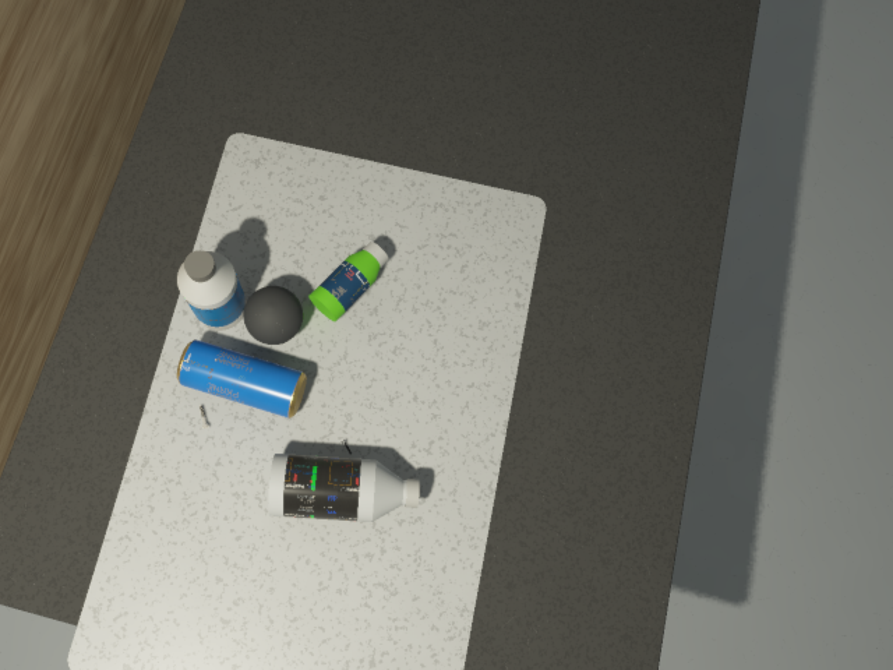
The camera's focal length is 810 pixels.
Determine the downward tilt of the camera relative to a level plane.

~73°.

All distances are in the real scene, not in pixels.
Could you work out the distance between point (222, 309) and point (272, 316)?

~5 cm.

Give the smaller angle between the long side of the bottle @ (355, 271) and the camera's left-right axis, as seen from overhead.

~49°.

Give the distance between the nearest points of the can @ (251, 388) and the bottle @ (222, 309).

~2 cm.

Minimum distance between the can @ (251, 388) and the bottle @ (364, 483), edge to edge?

~4 cm.

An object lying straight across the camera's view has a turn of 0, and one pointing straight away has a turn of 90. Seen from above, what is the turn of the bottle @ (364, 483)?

~2°.

